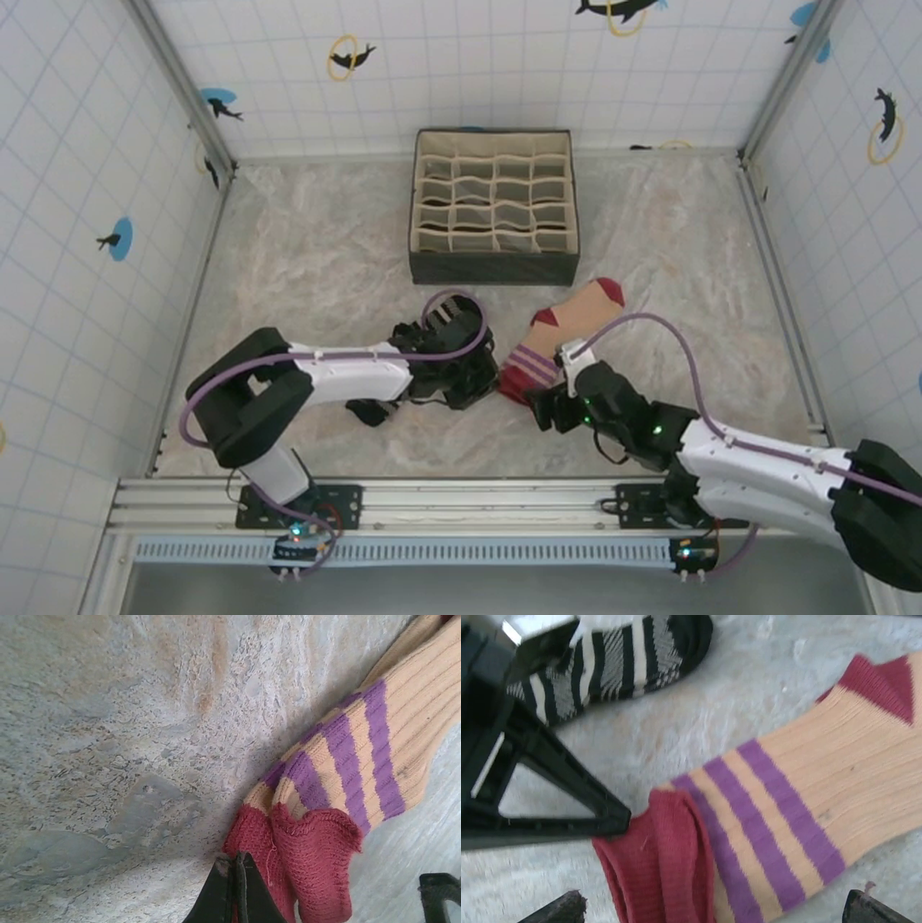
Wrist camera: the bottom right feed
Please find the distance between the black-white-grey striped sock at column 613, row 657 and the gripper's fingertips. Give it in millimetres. 229 mm
